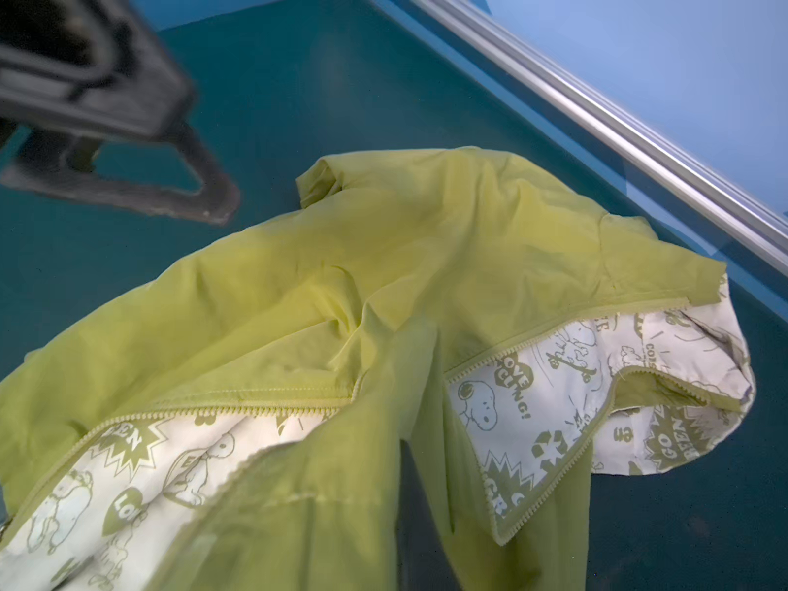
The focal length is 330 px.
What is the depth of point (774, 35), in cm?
29.7
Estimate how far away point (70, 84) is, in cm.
8.2
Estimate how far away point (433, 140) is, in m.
0.456
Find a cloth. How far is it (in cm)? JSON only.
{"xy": [451, 311], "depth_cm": 27.6}
